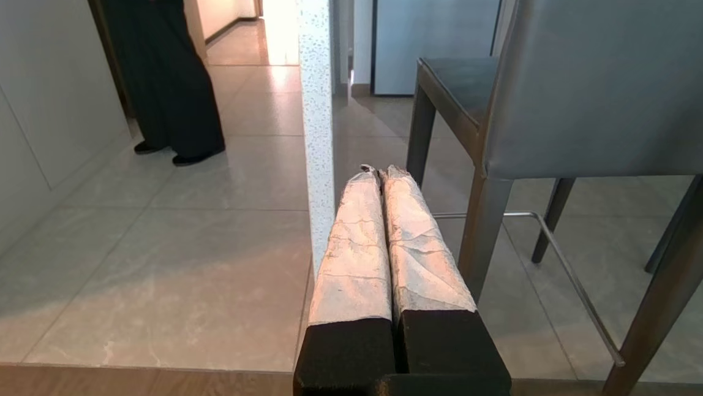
(1) Depth of the point at (239, 154) from the viewer?
A. 41.7 cm
B. 173.5 cm
C. 107.9 cm
D. 67.1 cm
Solution: B
(2) I need to know: is the point at (697, 370) nearer the camera than the point at (354, 140) is?
A. Yes
B. No
Solution: A
(3) Can you tell if the point at (640, 41) is more than 30 cm away from the camera?
A. Yes
B. No
Solution: A
(4) How far is the point at (687, 336) from me, looking through this camera?
A. 27.6 cm
B. 94.6 cm
C. 51.1 cm
D. 14.9 cm
Solution: B
(5) Find out if the point at (471, 20) is farther than 150 cm from the camera
A. Yes
B. No
Solution: A
